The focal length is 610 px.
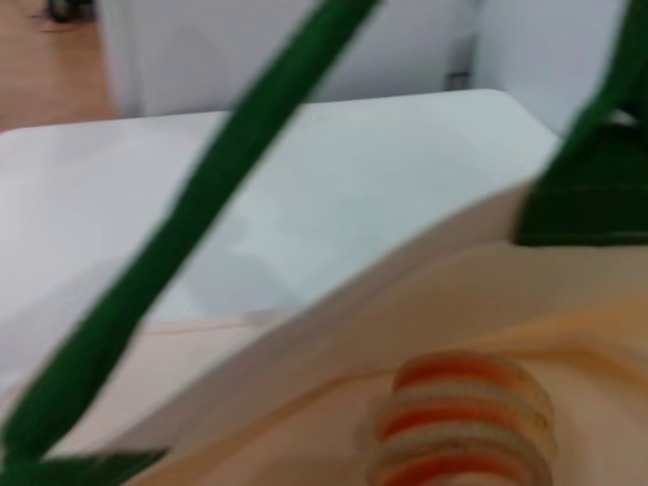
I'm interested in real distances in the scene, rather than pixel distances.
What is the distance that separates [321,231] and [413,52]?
0.952ft

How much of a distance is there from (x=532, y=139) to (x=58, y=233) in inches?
15.60

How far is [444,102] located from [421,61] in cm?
6.3

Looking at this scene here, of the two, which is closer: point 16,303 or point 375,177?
point 16,303

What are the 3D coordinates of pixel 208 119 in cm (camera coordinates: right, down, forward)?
(-11.7, -11.9, 58.7)

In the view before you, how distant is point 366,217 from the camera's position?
458 mm

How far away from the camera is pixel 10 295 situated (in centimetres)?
38.5

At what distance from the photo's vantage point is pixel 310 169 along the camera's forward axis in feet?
1.685

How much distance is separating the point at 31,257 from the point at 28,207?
0.223 ft

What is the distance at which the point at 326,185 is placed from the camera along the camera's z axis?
493 millimetres

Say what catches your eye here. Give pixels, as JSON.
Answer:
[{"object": "cream fabric", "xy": [405, 305]}, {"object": "bread", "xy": [461, 419]}, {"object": "green handle", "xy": [204, 224]}]

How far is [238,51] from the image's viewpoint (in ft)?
1.907

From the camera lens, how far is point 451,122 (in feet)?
1.904

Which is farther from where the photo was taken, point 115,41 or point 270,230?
point 115,41

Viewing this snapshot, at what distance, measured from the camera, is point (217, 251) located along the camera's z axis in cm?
42.1

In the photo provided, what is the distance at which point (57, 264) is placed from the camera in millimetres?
410

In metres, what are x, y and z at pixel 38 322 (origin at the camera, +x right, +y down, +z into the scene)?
(-0.173, 0.046, 0.366)

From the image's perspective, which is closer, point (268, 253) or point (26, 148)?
point (268, 253)
